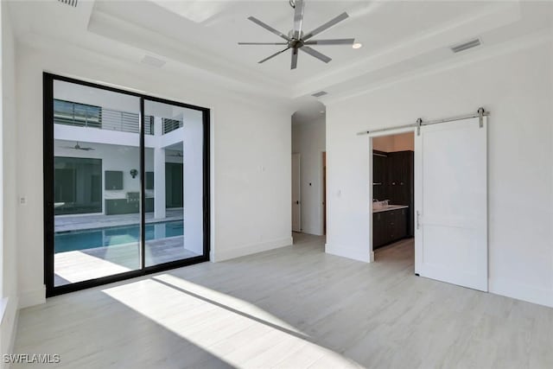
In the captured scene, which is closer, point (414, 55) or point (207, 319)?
point (207, 319)

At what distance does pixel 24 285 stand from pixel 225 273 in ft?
8.08

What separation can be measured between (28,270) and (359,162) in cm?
515

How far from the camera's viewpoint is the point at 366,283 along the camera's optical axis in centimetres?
381

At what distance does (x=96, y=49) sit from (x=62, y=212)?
87.2 inches

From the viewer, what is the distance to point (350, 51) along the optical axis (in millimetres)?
3873

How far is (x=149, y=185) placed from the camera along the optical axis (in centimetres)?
440

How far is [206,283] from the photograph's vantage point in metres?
3.80

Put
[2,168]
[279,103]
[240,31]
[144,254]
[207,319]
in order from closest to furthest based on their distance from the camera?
[2,168] → [207,319] → [240,31] → [144,254] → [279,103]

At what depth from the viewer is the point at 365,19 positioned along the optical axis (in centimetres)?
310

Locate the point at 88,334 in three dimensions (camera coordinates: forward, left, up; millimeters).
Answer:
(2527, 1839, -1463)

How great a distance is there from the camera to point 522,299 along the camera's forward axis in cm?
321

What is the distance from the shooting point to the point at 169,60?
12.1 ft

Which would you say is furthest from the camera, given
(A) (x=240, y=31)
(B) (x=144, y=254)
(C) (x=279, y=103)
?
(C) (x=279, y=103)

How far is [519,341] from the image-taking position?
2383mm

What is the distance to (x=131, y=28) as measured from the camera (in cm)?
321

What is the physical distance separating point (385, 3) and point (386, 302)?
3.46m

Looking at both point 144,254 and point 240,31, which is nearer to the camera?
point 240,31

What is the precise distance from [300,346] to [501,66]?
13.8 feet

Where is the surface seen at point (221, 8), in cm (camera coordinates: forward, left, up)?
(286, 61, 195)

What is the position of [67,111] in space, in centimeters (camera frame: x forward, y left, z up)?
(365, 295, 104)

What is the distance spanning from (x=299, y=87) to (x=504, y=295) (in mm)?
4596

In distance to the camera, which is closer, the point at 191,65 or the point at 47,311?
the point at 47,311
